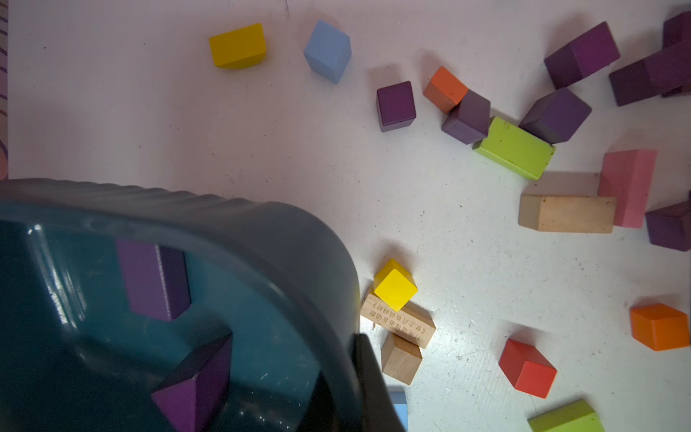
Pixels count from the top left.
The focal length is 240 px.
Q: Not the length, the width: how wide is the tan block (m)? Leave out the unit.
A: 0.029
